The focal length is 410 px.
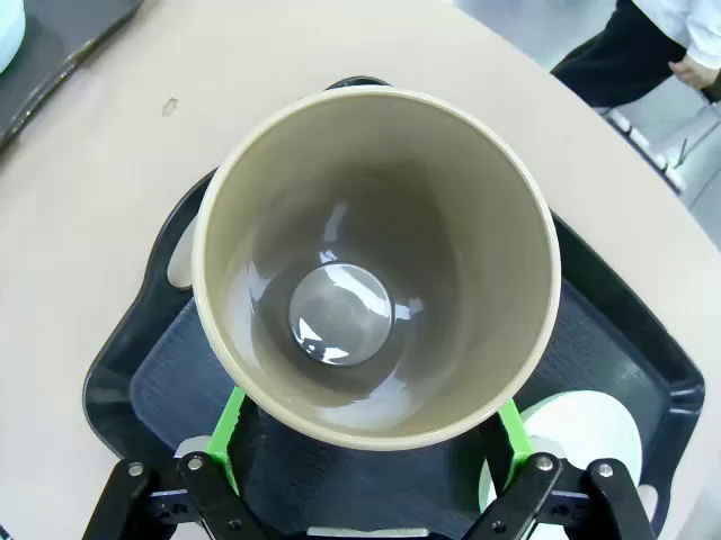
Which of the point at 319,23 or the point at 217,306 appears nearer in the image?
the point at 217,306

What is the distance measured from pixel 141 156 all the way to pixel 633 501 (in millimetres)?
314

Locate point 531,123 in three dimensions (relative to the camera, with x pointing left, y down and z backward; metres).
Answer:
(-0.132, -0.125, -0.294)

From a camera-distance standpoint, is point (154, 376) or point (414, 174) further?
point (154, 376)

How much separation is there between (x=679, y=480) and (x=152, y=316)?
45.4 cm

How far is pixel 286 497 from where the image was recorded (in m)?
0.224

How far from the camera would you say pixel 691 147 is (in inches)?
53.77

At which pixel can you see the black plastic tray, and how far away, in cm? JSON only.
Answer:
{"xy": [109, 394], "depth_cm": 20.9}

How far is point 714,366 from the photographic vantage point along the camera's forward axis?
0.289 m

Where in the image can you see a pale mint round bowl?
[568,434]

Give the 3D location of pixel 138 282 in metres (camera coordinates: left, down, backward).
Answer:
(0.146, 0.003, -0.235)

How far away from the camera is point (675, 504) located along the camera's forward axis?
0.262 m

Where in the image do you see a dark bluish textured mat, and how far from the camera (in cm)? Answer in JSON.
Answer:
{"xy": [170, 360], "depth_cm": 22.9}

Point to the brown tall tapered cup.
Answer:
(376,269)

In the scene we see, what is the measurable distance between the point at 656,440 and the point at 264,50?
447 mm

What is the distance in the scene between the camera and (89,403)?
0.195 m

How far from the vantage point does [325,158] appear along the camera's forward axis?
0.358ft

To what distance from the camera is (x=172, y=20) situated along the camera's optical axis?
0.268 m

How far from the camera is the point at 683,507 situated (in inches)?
10.35

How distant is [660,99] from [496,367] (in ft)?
6.198

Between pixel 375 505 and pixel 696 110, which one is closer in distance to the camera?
pixel 375 505
